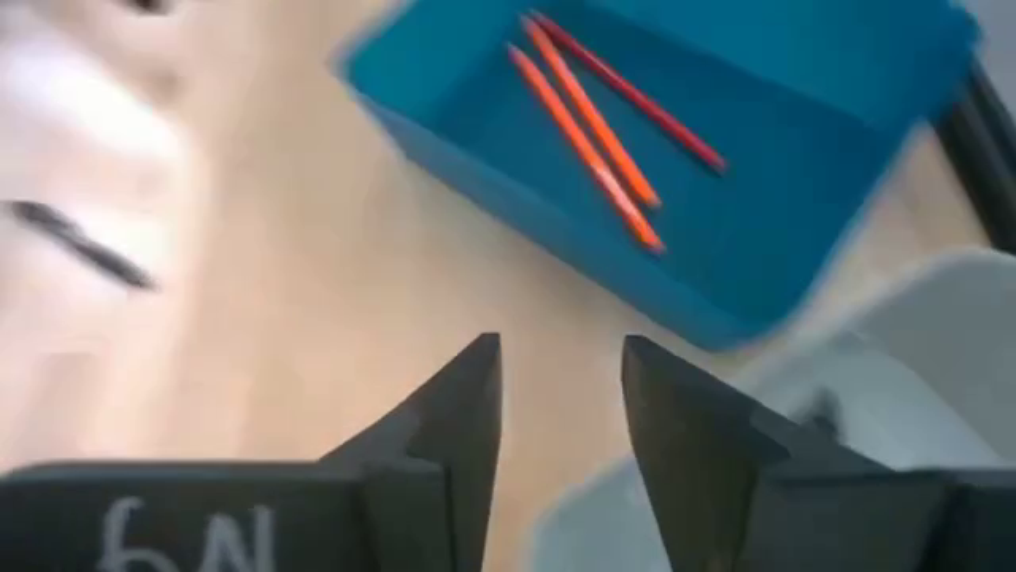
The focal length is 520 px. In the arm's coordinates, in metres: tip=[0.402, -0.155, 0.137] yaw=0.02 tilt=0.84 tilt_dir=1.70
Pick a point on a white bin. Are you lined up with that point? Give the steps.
White bin: pixel (912, 366)
Where the gripper would land if it went straight down: (568, 466)
Offset right in the image ≈ 0.155 m
Offset up in the image ≈ 0.038 m
Image right, in the arm's axes = (cos(yaw), sin(yaw)) = (cos(0.02), sin(0.02)) = (1.000, 0.020)
Image up, in the arm's axes = (-sin(yaw), cos(yaw)) = (-0.020, 1.000)
Move = offset right × image right + offset up × image up = 0.155 × (1.000, 0.020) + 0.038 × (-0.020, 1.000) = (0.154, 0.041) m
Target = tip + move = (0.402, -0.155) + (0.154, 0.041) = (0.556, -0.114) m
Distance to move = √(0.154² + 0.041²) = 0.159 m
Lined up (within 0.02 m)? 0.159 ≥ 0.02, so no
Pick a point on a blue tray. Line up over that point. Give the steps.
Blue tray: pixel (802, 80)
Where the gripper would land if it went straight down: (568, 466)
Offset right in the image ≈ 0.148 m
Offset up in the image ≈ 0.209 m
Image right, in the arm's axes = (cos(yaw), sin(yaw)) = (cos(0.02), sin(0.02)) = (1.000, 0.020)
Image up, in the arm's axes = (-sin(yaw), cos(yaw)) = (-0.020, 1.000)
Move = offset right × image right + offset up × image up = 0.148 × (1.000, 0.020) + 0.209 × (-0.020, 1.000) = (0.144, 0.212) m
Target = tip + move = (0.402, -0.155) + (0.144, 0.212) = (0.546, 0.057) m
Distance to move = √(0.144² + 0.212²) = 0.256 m
Already lined up (within 0.02 m)? 0.256 ≥ 0.02, so no
